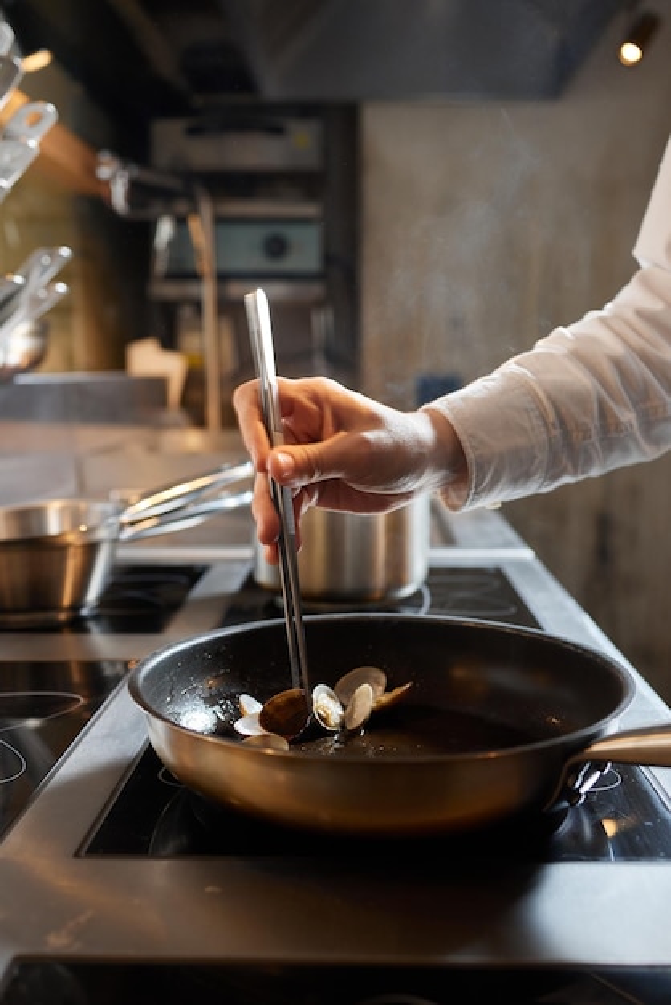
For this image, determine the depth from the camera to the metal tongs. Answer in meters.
0.914m

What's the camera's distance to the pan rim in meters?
0.800m

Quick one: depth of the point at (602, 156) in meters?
1.776m

